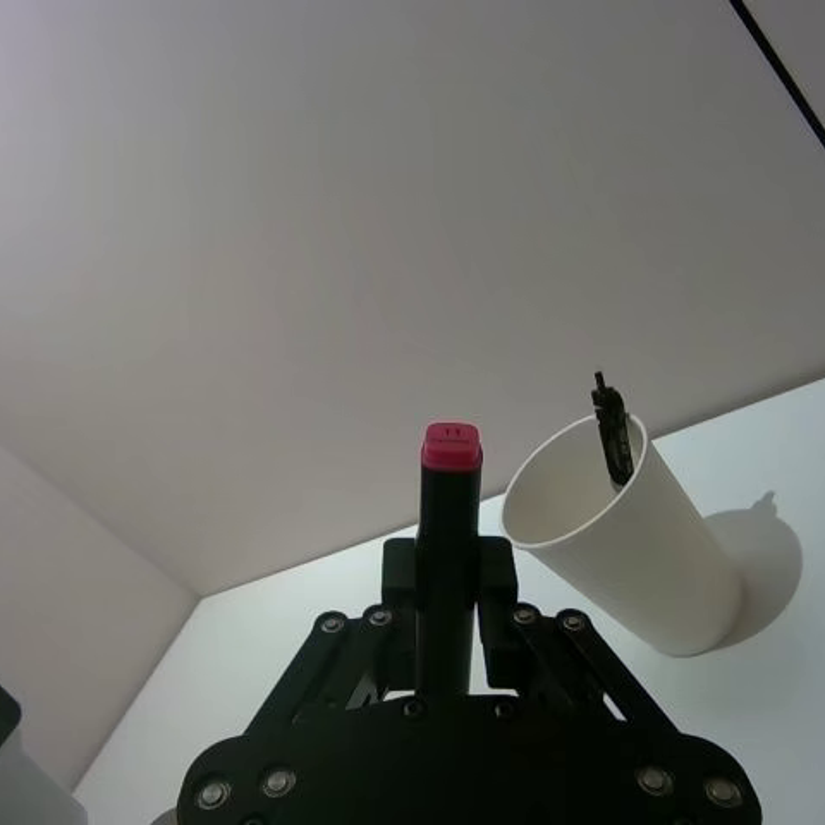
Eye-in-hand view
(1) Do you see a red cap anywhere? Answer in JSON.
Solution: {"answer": true}
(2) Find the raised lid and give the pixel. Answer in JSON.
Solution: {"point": null}
